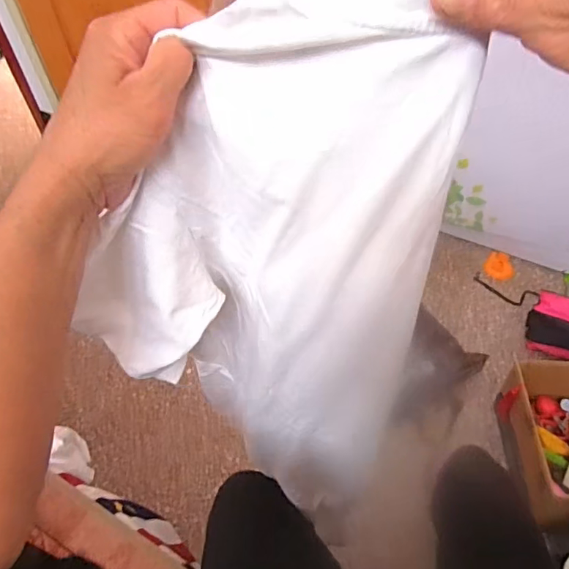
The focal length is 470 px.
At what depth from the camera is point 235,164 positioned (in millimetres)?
284

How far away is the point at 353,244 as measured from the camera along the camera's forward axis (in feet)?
0.975

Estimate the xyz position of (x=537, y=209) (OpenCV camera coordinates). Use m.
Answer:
(0.699, -0.212, 1.228)

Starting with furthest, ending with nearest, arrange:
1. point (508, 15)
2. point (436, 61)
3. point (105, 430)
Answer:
1. point (105, 430)
2. point (436, 61)
3. point (508, 15)

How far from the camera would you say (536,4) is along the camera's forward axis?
18.0 centimetres

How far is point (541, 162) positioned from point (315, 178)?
1.123 metres

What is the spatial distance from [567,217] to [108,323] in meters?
1.245

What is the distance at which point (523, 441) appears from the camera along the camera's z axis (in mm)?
904

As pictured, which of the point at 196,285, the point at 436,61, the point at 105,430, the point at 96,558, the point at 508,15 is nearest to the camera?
the point at 508,15

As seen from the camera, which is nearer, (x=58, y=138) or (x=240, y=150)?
(x=58, y=138)

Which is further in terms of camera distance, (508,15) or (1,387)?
(1,387)

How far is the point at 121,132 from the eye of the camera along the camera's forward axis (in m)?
0.235

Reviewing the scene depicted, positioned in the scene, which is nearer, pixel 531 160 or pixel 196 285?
pixel 196 285

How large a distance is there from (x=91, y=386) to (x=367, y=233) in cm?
106.5

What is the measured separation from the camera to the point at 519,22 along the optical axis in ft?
0.613

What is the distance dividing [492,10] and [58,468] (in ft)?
2.442

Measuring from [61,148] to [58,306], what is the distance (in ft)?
0.266

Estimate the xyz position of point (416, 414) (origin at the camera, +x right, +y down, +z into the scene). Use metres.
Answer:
(0.310, 0.296, 1.092)

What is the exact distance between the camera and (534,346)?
45.80 inches

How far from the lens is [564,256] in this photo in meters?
1.256

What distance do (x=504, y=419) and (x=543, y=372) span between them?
13.6cm

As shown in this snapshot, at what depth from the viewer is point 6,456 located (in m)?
0.226

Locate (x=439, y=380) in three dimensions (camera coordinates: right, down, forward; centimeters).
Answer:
(37.1, 22.3, 110.6)
